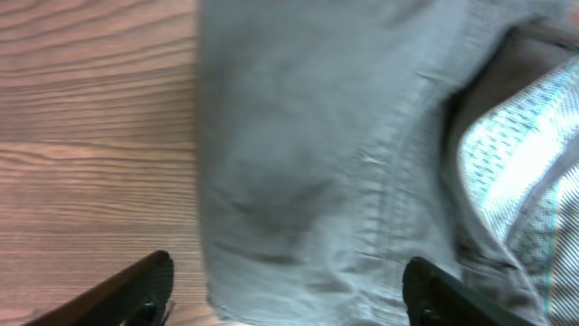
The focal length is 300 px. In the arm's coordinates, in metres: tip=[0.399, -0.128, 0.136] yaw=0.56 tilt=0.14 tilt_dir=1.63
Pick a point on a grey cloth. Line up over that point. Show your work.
Grey cloth: at (330, 75)
Where the gripper would land: (277, 148)
Error right in the picture ≈ 0.038 m
Error up in the picture ≈ 0.054 m
Picture right, in the arm's axes = (cos(yaw), sin(yaw)) = (cos(0.56), sin(0.56)) = (0.847, 0.531)
Picture up, in the arm's axes = (-sin(yaw), cos(yaw)) = (-0.531, 0.847)
Move = error right · picture right + error up · picture up = 0.038 · (0.847, 0.531) + 0.054 · (-0.531, 0.847) = (0.004, 0.066) m
Goal = tip + move = (0.399, -0.128) + (0.004, 0.066) = (0.403, -0.062) m
Distance to move = √(0.004² + 0.066²) = 0.066 m
Lined up already (within 0.02 m)? 0.066 ≥ 0.02, so no
